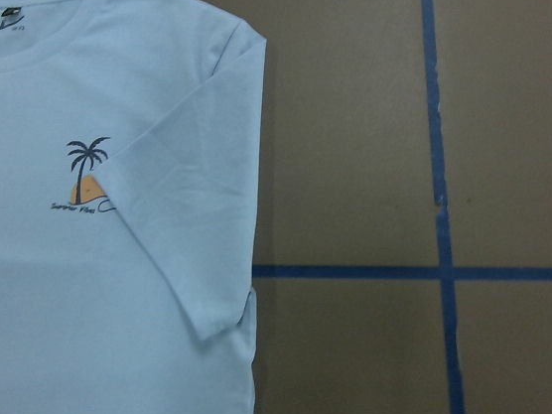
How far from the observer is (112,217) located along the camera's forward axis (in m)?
0.384

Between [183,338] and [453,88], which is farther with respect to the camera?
[453,88]

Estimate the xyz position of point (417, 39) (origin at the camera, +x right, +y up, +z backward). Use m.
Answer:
(0.123, 0.146, -0.396)

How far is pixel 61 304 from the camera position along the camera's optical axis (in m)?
0.370

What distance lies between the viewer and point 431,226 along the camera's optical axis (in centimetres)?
35.6

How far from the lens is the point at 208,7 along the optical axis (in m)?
0.423

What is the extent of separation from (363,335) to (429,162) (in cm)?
14.5

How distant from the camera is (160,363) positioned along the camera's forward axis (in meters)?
0.351

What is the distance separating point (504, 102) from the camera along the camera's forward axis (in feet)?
1.228

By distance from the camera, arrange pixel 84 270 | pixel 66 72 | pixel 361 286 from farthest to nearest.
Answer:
pixel 66 72 > pixel 84 270 > pixel 361 286

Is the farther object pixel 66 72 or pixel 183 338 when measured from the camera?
pixel 66 72

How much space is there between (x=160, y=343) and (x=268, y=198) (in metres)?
0.141

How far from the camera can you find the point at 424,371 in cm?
33.2

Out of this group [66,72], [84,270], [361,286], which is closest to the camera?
[361,286]

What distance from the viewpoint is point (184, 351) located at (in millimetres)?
351

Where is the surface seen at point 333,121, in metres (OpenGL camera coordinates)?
(0.048, 0.072, -0.385)

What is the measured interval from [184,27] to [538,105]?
0.313m

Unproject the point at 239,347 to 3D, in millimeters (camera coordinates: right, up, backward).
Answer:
(-27, -106, -348)

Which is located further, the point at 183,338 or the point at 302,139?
the point at 302,139

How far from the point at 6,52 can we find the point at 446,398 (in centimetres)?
48.7

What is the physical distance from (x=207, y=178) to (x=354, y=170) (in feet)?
0.402

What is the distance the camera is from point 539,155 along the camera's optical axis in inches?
14.22

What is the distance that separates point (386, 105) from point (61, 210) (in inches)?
11.42
